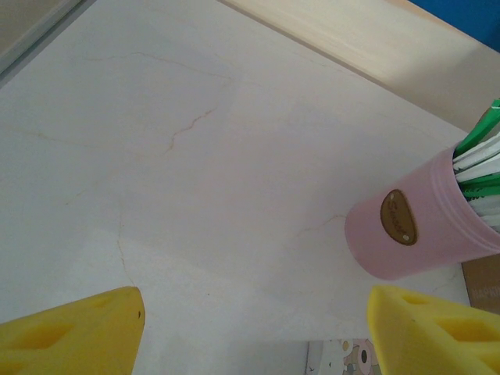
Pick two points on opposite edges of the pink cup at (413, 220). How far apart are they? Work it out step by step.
Real size ≈ 9.0 cm
Opposite edges: (394, 184), (438, 266)
Size in pixels = √((438 − 394)² + (266 − 184)²) = 93 px
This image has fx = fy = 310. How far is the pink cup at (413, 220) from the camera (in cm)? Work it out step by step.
Depth = focal length × real size / size in pixels = 310 × 9.0 / 93 = 30.0 cm
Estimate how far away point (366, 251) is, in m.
0.351
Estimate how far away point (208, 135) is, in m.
0.379
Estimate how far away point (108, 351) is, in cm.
7.3
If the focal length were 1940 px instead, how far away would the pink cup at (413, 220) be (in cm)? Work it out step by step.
Depth = focal length × real size / size in pixels = 1940 × 9.0 / 93 = 187.7 cm
